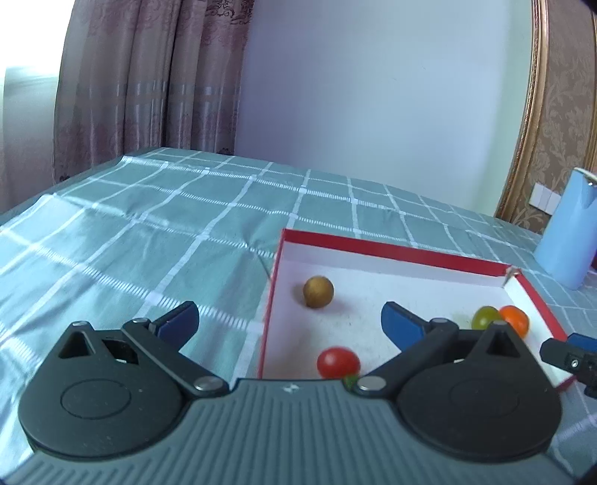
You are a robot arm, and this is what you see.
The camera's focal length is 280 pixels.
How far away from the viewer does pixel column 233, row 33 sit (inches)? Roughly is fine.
It's roughly 40 in from the lens.

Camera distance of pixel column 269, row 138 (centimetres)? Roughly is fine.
124 cm.

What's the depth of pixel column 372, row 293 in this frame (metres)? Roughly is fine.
That's 0.26 m.

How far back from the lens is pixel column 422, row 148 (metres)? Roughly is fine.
That's 1.01 m.

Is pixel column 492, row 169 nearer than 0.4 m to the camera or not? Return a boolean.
false

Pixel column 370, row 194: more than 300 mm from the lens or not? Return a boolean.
true

